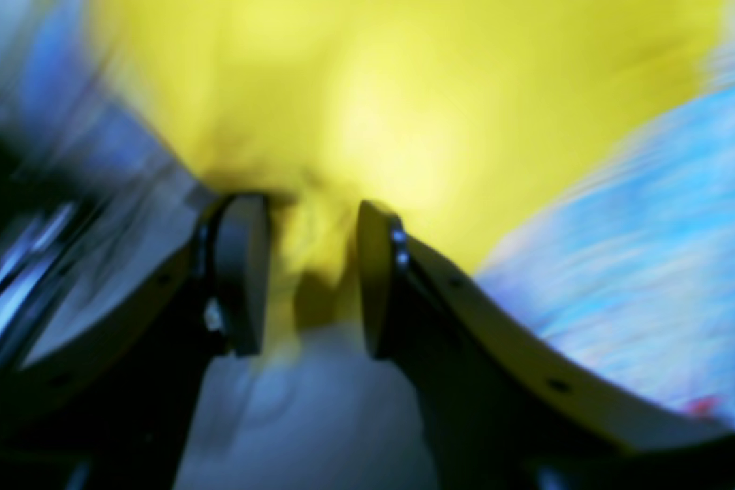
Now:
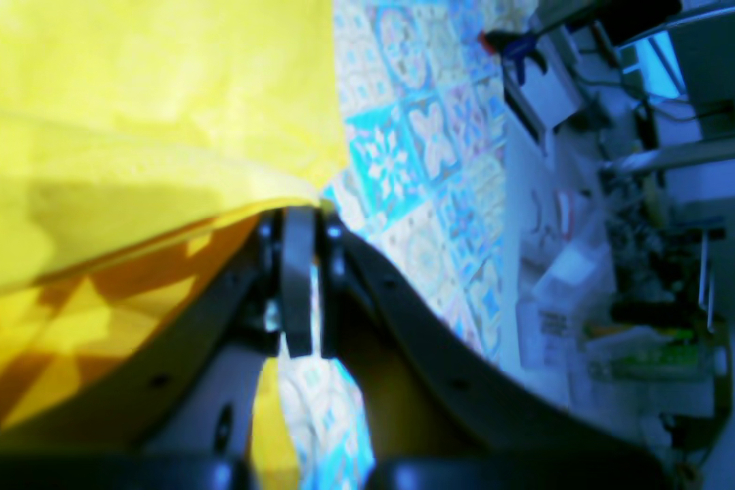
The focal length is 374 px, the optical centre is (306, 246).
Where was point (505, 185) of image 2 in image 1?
out of view
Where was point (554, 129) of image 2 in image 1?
out of view
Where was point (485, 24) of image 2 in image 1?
out of view
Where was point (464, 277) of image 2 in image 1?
out of view
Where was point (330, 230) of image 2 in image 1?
on the gripper
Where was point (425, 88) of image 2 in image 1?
out of view
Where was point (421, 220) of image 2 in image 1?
out of view
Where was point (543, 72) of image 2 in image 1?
out of view
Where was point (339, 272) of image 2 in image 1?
on the gripper
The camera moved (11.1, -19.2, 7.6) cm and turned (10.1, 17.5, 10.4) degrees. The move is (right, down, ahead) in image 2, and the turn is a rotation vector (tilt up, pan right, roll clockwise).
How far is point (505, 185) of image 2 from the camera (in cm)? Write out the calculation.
Same point in image 1: out of view, so can't triangulate
Depth by eye ≈ 45.4 cm
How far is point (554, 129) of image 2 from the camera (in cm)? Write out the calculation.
Same point in image 1: out of view, so can't triangulate
Depth by eye ≈ 62.4 cm
